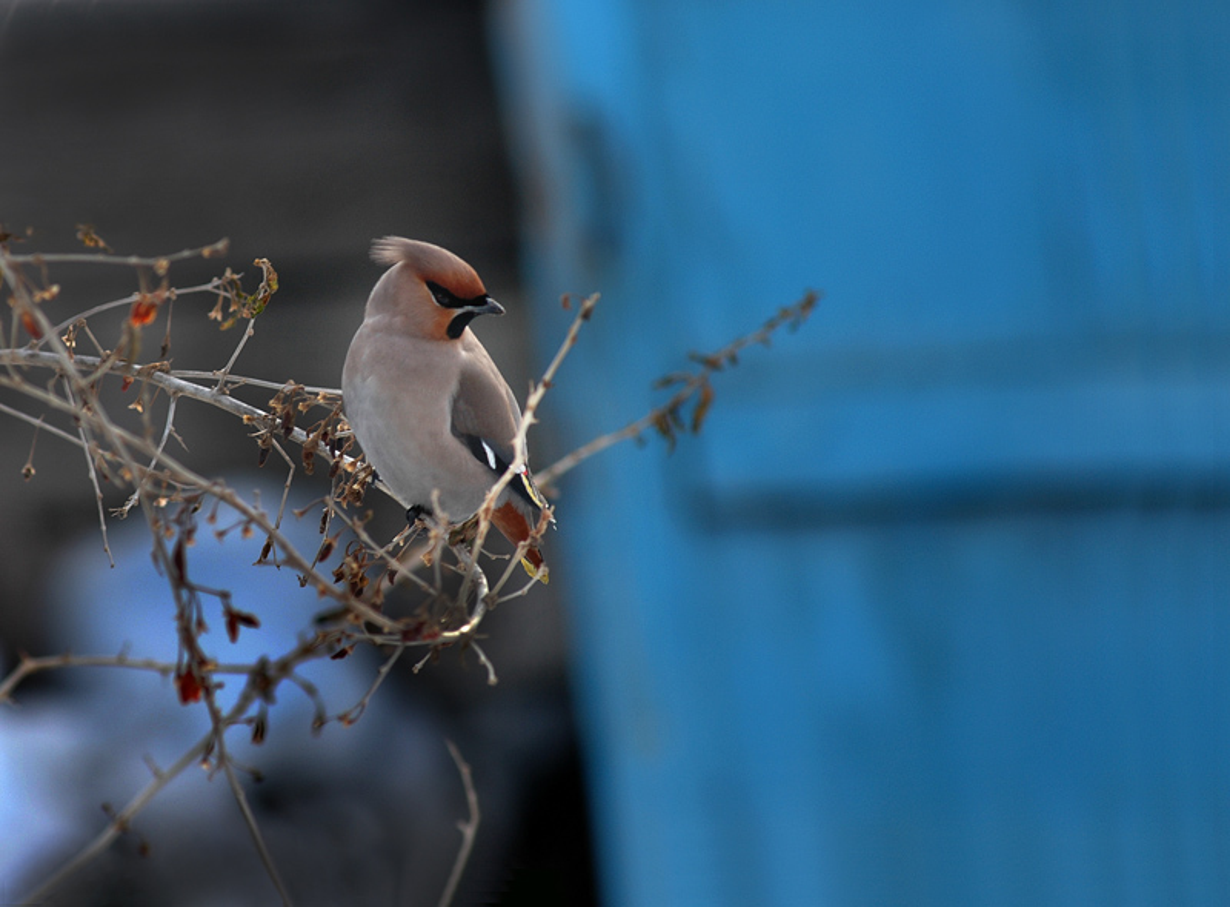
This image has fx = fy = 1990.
What's the actual width across the bird? (in centimetres)
Answer:
The bird measures 7.4 centimetres across.
How long is the bird, as best you can tell? (in centimetres)
Answer:
The physical length of the bird comes to roughly 17.0 centimetres.
